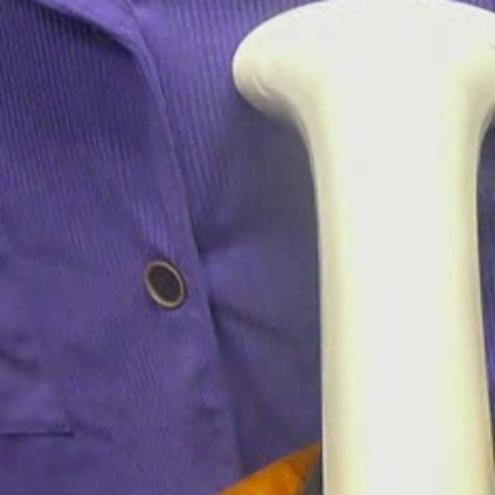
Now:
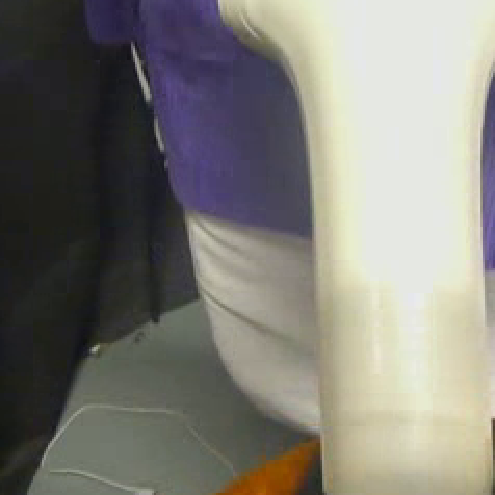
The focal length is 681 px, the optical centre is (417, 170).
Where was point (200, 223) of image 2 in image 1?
out of view
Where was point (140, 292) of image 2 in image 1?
out of view
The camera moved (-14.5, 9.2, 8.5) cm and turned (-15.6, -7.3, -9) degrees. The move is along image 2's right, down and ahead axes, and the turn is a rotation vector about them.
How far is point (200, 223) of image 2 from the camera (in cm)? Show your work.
Same point in image 1: out of view, so can't triangulate
Depth ≈ 35.2 cm
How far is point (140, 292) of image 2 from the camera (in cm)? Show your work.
Same point in image 1: out of view, so can't triangulate
Depth ≈ 132.3 cm
